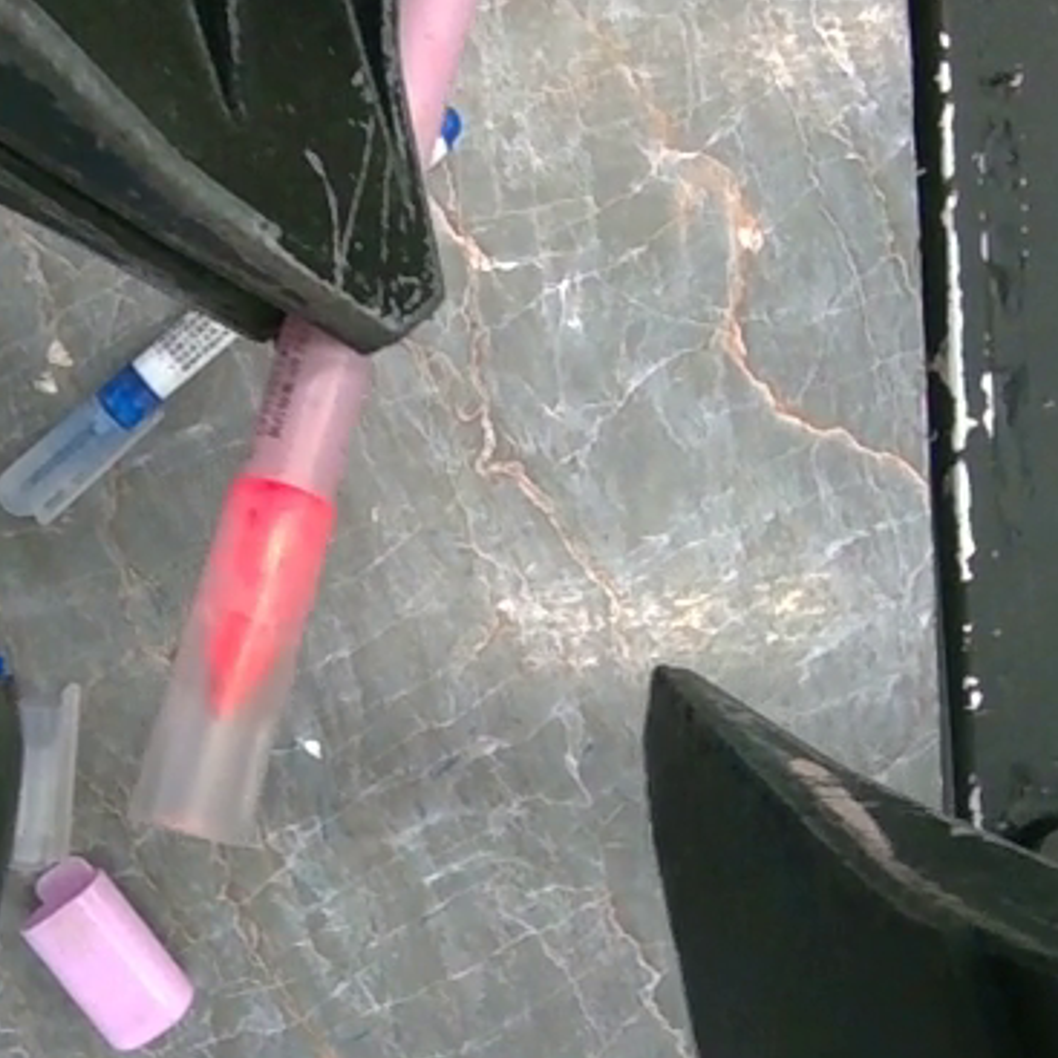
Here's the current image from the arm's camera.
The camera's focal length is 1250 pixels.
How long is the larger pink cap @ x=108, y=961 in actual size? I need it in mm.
47
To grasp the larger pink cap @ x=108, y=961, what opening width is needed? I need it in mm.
23
